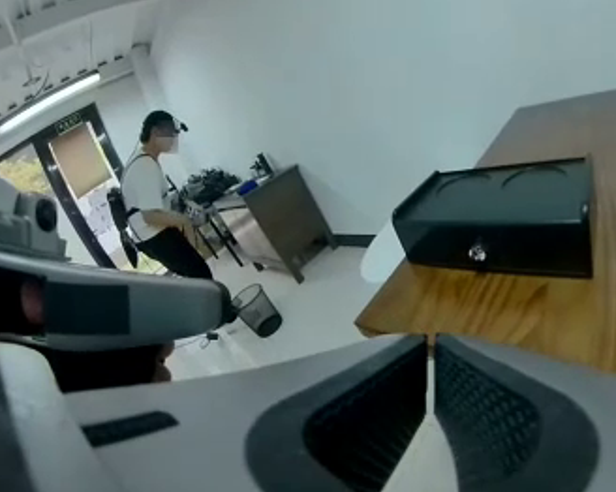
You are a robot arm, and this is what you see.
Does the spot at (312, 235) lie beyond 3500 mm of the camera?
No.
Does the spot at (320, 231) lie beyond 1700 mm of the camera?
Yes.
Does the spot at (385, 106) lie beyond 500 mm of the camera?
Yes.
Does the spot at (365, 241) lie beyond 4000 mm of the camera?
No.
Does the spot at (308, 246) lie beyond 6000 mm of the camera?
No.
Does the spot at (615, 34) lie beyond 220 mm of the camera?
Yes.
